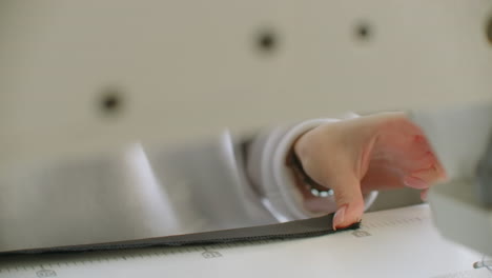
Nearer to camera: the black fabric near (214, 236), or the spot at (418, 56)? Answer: spot at (418, 56)
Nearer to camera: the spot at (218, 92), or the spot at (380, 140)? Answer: spot at (218, 92)
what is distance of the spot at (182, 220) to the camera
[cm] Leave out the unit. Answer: 82.3
